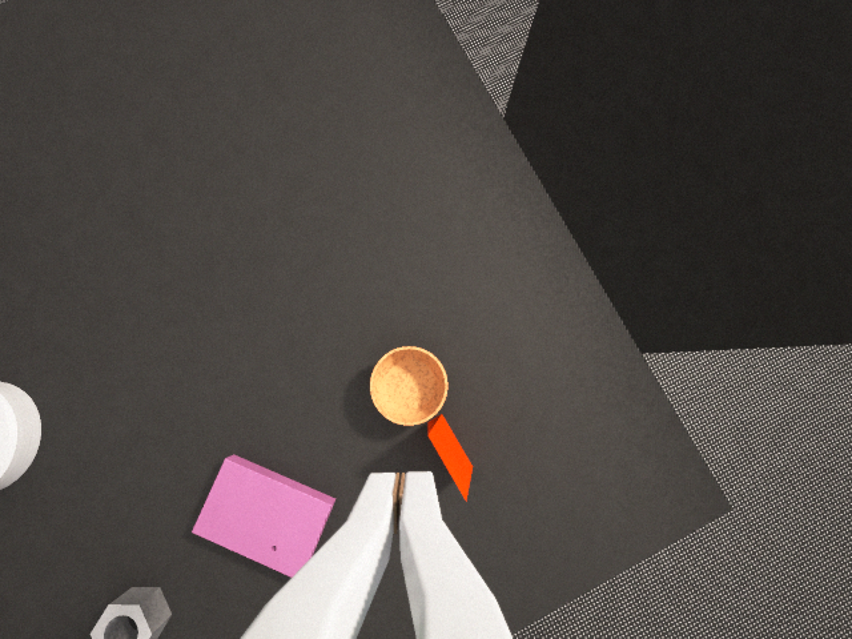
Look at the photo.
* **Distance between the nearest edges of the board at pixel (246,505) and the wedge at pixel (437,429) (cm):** 9
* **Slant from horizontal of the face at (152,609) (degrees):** 90
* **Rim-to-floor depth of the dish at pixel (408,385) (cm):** 2
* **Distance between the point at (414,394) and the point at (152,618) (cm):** 25
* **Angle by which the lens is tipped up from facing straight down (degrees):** 7
